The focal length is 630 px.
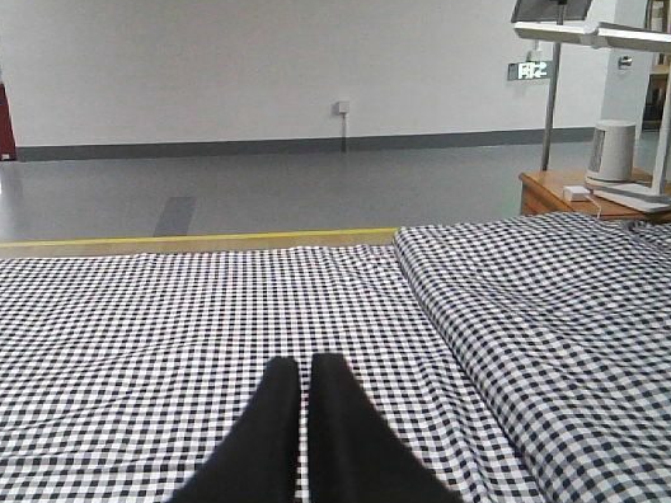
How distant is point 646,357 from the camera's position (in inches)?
35.07

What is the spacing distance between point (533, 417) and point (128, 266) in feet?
3.14

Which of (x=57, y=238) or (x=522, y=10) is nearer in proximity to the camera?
(x=522, y=10)

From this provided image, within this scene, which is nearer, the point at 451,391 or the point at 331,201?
the point at 451,391

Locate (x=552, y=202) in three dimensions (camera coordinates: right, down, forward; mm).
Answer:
(639, -145, 1902)

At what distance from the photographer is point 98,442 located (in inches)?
32.86

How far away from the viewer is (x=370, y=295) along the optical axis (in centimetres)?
126.1

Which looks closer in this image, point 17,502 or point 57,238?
point 17,502

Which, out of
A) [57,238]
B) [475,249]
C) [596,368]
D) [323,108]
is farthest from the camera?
[323,108]

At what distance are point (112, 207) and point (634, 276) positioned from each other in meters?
2.91

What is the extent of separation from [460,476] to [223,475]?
0.76m

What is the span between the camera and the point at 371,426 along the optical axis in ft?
0.30

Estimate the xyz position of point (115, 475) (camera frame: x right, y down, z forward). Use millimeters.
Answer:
(-273, 278, 777)

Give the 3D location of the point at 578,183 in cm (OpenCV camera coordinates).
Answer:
(73.9, -20.7, 196.3)

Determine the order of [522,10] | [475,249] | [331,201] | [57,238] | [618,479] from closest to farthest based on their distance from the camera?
[618,479] < [475,249] < [522,10] < [57,238] < [331,201]

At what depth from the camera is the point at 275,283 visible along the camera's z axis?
131.1cm

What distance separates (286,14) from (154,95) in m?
1.07

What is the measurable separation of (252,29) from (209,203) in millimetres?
1463

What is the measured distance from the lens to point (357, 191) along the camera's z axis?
3684 mm

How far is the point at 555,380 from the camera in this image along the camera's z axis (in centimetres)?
85.3

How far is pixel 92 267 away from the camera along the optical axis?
141.9cm

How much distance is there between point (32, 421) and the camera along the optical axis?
879mm

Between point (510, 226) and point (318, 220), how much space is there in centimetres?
189.0
